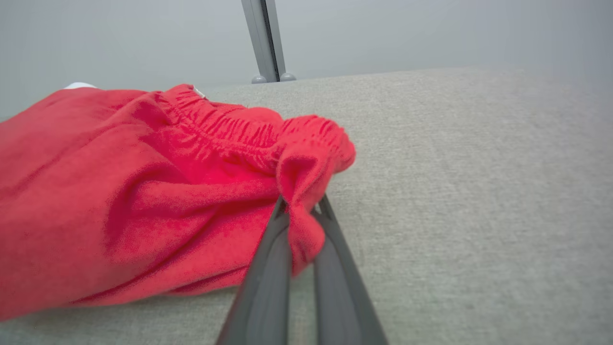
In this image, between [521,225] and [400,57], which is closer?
[521,225]

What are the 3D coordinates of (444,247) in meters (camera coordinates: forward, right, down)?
(0.117, 0.070, 0.040)

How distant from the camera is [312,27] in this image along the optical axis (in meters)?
0.472

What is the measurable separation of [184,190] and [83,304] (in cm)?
6.9

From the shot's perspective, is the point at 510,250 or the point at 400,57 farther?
the point at 400,57

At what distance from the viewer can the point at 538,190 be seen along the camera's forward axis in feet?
0.441

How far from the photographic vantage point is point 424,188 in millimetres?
142

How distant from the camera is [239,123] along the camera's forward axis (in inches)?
5.46

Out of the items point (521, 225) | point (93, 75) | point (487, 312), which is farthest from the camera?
point (93, 75)

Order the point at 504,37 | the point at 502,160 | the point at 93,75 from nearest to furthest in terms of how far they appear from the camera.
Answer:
the point at 502,160
the point at 504,37
the point at 93,75

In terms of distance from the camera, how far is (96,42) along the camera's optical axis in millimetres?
506

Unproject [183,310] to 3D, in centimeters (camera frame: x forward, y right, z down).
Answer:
(10.8, -5.8, 6.6)

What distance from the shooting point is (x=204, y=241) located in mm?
116

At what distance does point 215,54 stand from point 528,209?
0.581 metres

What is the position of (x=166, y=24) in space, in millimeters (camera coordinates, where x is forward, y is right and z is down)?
(476, -290, -301)

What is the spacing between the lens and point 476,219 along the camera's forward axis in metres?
0.126

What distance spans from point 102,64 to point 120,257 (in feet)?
2.207

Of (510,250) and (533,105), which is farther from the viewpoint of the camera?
(533,105)

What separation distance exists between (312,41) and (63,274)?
20.57 inches

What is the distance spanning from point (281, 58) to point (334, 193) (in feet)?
1.527

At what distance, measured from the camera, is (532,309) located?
95 mm

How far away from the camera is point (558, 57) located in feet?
1.548

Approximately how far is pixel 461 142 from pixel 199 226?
180mm
